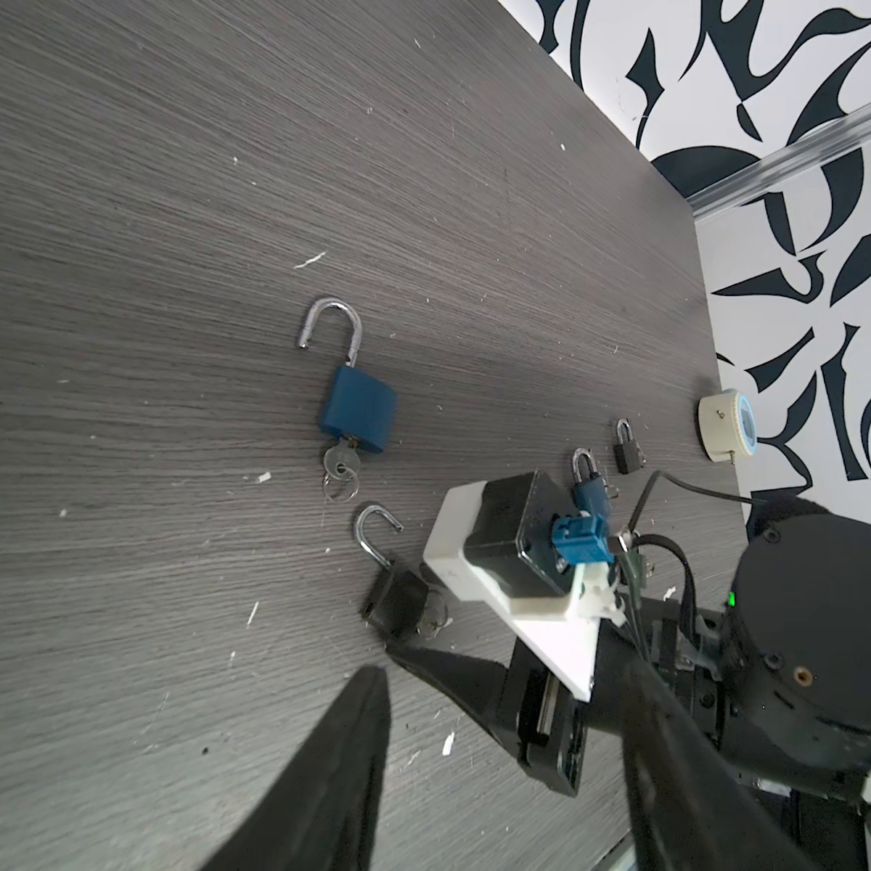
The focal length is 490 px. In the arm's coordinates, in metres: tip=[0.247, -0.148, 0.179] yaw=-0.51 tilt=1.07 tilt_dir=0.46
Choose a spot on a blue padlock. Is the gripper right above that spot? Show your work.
Blue padlock: pixel (362, 401)
Going straight down, the gripper lands at: (201, 649)
Error right in the picture ≈ 0.054 m
Error up in the picture ≈ 0.115 m
Picture right, in the arm's axes = (cos(yaw), sin(yaw)) = (cos(-0.51), sin(-0.51)) = (0.873, -0.488)
Picture up, in the arm's axes = (-sin(yaw), cos(yaw)) = (0.488, 0.873)
Move = error right · picture right + error up · picture up = 0.054 · (0.873, -0.488) + 0.115 · (0.488, 0.873) = (0.103, 0.074) m
Target = tip + move = (0.247, -0.148) + (0.103, 0.074) = (0.350, -0.074) m
Length of the move = √(0.103² + 0.074²) = 0.127 m
Lined up (within 0.02 m)? 0.127 ≥ 0.02, so no
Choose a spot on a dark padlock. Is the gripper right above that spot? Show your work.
Dark padlock: pixel (406, 606)
Going straight down, the gripper lands at: (201, 649)
Error right in the picture ≈ 0.097 m
Error up in the picture ≈ 0.015 m
Picture right, in the arm's axes = (cos(yaw), sin(yaw)) = (cos(-0.51), sin(-0.51)) = (0.873, -0.488)
Picture up, in the arm's axes = (-sin(yaw), cos(yaw)) = (0.488, 0.873)
Move = error right · picture right + error up · picture up = 0.097 · (0.873, -0.488) + 0.015 · (0.488, 0.873) = (0.092, -0.034) m
Target = tip + move = (0.247, -0.148) + (0.092, -0.034) = (0.339, -0.182) m
Length of the move = √(0.092² + (-0.034)²) = 0.098 m
Lined up (within 0.02 m)? 0.098 ≥ 0.02, so no
